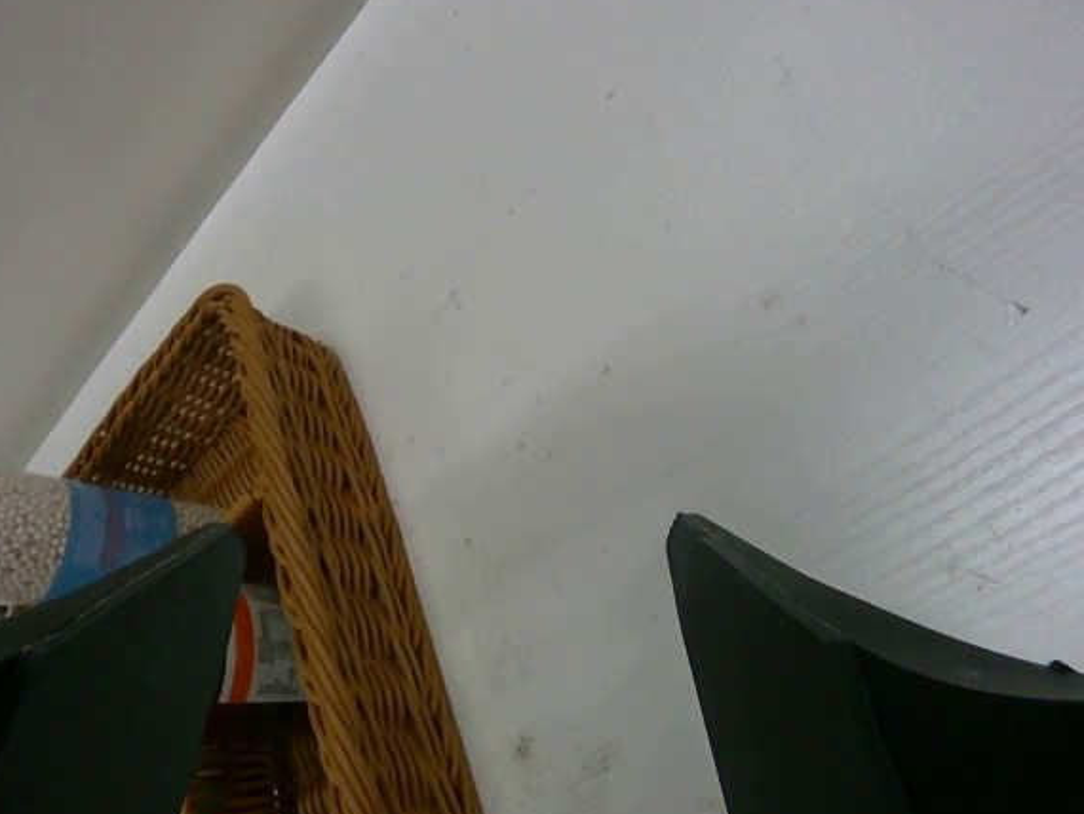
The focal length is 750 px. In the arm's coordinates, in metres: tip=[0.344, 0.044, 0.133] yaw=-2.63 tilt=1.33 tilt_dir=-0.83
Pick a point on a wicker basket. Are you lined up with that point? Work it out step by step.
Wicker basket: at (343, 803)
Spot straight below the gripper: (718, 596)
Offset right in the image ≈ -0.099 m
Offset up in the image ≈ -0.058 m
Image right, in the arm's axes = (cos(yaw), sin(yaw)) = (cos(-2.63), sin(-2.63)) = (-0.872, -0.490)
Image up, in the arm's axes = (-sin(yaw), cos(yaw)) = (0.490, -0.872)
Move = offset right × image right + offset up × image up = -0.099 × (-0.872, -0.490) + (-0.058) × (0.490, -0.872) = (0.058, 0.099) m
Target = tip + move = (0.344, 0.044) + (0.058, 0.099) = (0.402, 0.143) m
Distance to move = √(0.058² + 0.099²) = 0.115 m
Lined up (within 0.02 m)? 0.115 ≥ 0.02, so no
